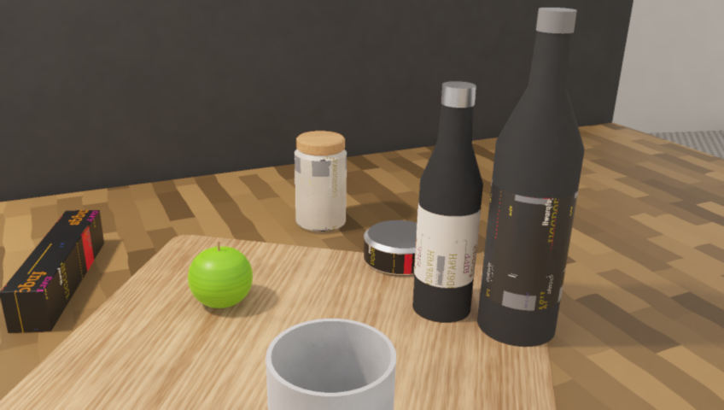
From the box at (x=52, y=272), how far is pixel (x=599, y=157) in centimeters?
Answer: 90.0 cm.
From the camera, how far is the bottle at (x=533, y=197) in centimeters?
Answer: 55.6 cm.
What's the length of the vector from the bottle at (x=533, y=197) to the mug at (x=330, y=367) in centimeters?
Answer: 22.8 cm.
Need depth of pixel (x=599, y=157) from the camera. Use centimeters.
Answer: 115.1 cm.
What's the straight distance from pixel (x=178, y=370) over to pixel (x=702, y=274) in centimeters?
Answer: 58.7 cm.
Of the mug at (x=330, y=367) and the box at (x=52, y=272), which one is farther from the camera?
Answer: The box.
